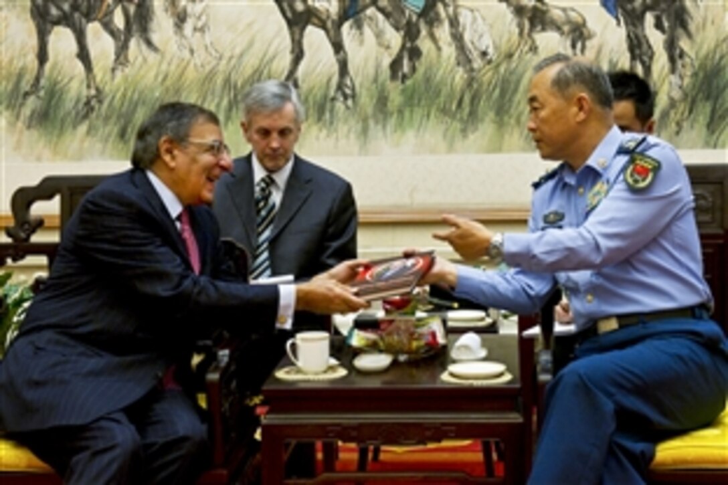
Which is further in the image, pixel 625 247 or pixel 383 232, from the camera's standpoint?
pixel 383 232

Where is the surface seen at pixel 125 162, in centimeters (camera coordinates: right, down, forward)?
(-127, -43, 511)

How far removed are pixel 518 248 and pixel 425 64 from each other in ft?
7.95

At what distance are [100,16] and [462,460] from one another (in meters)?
2.90

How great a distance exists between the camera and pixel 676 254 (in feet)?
8.75

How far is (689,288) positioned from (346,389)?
100 cm

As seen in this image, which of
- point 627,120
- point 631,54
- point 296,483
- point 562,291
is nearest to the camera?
point 296,483

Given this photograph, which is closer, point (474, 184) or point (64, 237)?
point (64, 237)

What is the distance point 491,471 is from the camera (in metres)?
3.65

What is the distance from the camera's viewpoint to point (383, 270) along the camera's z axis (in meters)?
2.78

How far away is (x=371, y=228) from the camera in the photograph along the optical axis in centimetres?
501

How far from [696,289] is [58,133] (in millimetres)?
3584

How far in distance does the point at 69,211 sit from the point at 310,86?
171 centimetres

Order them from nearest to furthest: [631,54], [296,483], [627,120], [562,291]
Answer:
[296,483], [562,291], [627,120], [631,54]

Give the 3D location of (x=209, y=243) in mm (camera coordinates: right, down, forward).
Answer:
(-493, 2, 3066)

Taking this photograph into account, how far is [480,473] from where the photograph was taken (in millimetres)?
3984

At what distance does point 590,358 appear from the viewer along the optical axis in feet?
8.31

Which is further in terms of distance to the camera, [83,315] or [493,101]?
[493,101]

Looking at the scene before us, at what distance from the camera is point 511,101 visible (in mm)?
4941

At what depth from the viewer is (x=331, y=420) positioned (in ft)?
8.17

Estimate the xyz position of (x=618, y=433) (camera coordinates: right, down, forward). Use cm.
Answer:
(65, 48, 245)

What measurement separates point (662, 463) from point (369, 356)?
2.71ft

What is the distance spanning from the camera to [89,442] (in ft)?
8.29
